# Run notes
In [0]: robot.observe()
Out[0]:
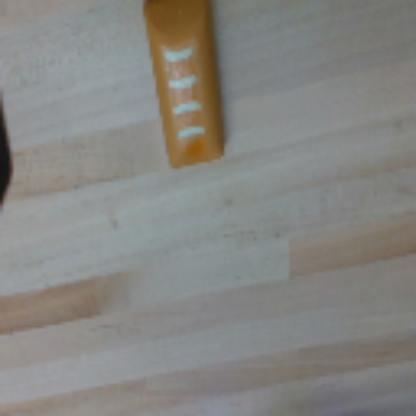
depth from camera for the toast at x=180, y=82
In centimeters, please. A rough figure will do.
Around 30 centimetres

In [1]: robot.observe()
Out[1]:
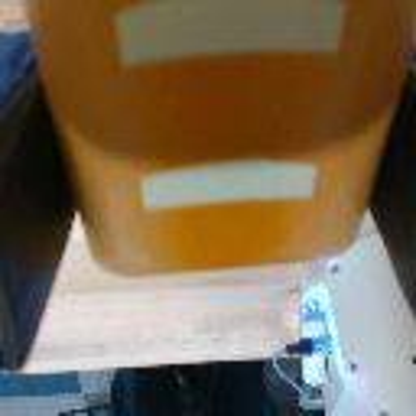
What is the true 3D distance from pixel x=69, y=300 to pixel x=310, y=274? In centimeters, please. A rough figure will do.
Around 30 centimetres

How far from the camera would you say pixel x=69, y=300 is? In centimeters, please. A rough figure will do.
Around 50 centimetres

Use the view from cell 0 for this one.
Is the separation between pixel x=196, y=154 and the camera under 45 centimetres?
Yes

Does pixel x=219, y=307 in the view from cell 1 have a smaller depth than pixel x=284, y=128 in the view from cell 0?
No

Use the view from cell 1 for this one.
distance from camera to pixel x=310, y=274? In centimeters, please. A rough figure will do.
Around 48 centimetres

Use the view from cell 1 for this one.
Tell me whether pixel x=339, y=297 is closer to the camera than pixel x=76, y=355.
Yes

